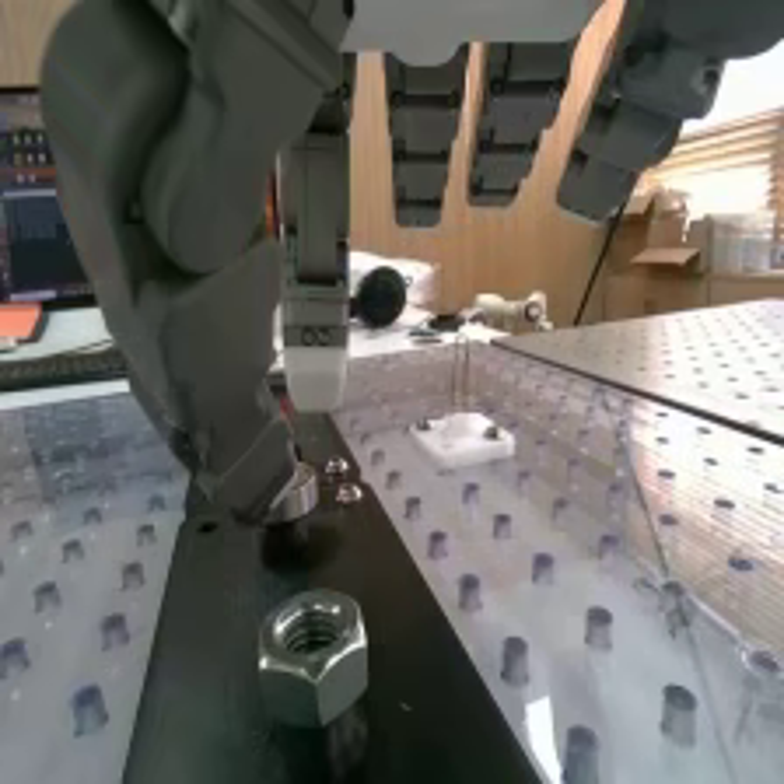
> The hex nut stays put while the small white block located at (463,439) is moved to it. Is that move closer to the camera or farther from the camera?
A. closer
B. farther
A. closer
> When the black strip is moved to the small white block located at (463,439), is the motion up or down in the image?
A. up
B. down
A. up
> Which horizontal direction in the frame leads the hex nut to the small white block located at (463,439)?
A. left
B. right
B. right
